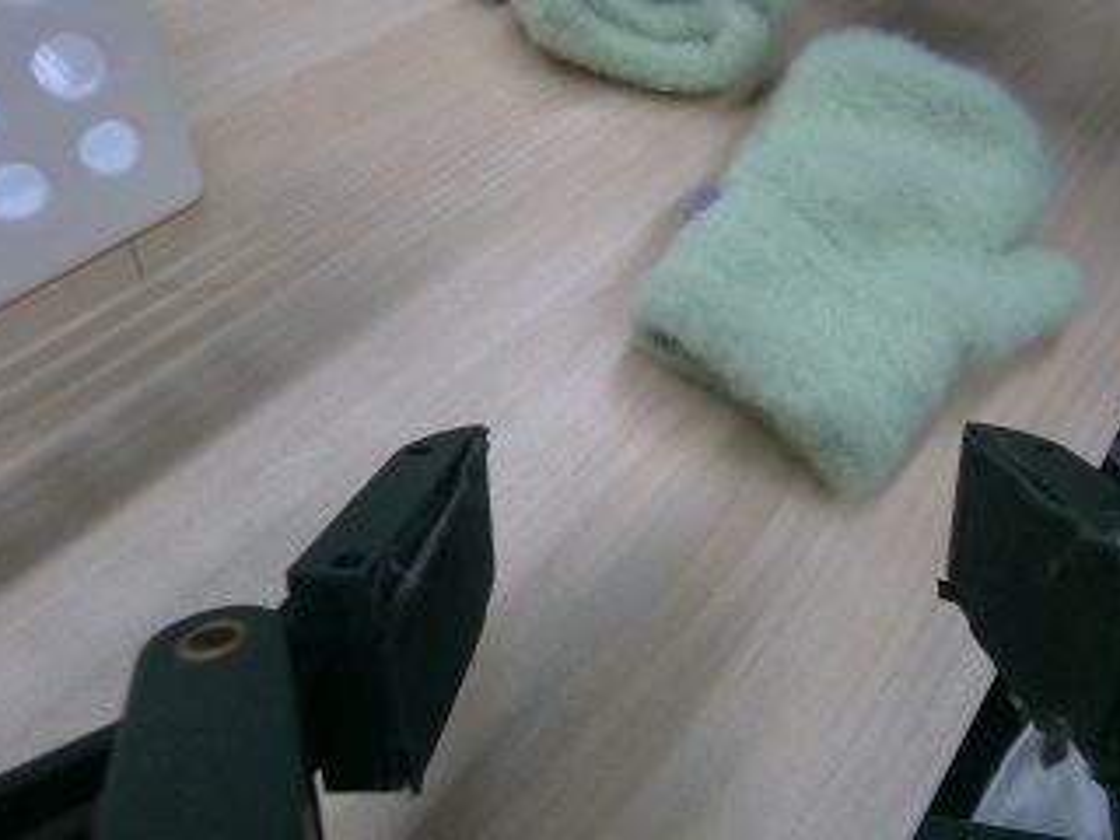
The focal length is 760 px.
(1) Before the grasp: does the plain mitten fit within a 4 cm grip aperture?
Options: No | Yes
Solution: No
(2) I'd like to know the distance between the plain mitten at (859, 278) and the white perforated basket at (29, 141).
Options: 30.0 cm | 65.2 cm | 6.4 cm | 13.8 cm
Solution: 13.8 cm
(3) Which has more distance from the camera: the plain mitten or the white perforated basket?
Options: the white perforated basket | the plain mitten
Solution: the plain mitten
